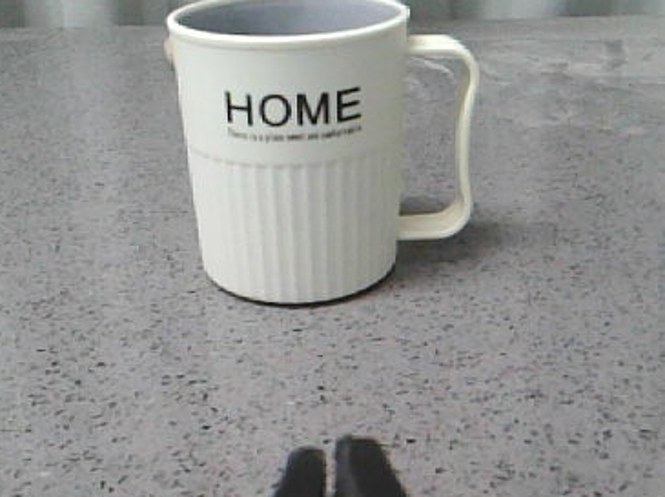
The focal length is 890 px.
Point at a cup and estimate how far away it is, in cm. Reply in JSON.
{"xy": [297, 146], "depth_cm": 29.1}
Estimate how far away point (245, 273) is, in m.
0.32
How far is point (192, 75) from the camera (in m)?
0.29
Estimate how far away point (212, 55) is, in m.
0.28
